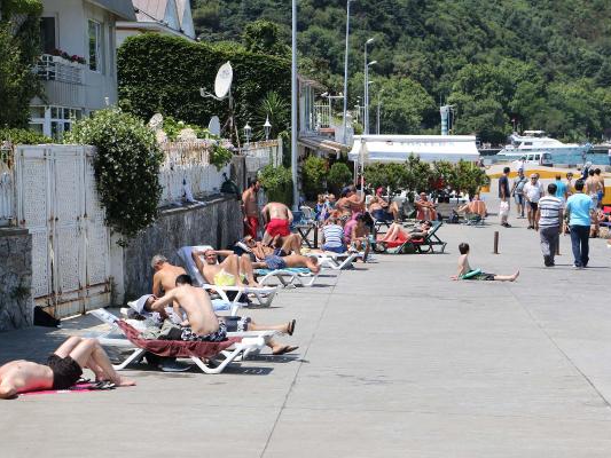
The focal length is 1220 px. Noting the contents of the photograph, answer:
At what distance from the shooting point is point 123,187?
1630 centimetres

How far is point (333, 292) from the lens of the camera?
19265mm

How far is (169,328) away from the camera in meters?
11.4

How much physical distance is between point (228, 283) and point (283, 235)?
6918 mm

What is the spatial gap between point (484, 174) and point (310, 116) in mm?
21589

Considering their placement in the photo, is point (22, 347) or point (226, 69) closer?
point (22, 347)

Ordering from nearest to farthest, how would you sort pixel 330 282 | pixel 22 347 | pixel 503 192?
1. pixel 22 347
2. pixel 330 282
3. pixel 503 192

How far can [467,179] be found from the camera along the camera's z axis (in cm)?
4184

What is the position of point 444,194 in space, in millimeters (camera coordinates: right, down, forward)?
(4812, -1213, 42248)

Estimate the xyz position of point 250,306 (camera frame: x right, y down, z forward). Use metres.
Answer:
(-0.76, 1.07, 16.91)

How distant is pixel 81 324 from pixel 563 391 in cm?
638

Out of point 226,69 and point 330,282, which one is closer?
point 330,282

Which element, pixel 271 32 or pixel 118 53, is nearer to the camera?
pixel 118 53

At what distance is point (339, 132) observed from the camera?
6225 cm

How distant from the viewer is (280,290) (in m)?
19.5

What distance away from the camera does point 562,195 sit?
33934 millimetres

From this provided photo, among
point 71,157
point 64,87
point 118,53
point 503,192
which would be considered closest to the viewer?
point 71,157

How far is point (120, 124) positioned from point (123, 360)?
5.32m

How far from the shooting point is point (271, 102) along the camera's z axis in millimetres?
46469

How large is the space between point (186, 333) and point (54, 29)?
76.2 feet

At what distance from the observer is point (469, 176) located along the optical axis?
41.8 meters

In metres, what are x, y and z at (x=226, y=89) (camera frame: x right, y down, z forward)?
(-2.21, -3.90, 34.09)

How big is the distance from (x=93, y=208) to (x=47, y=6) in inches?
713
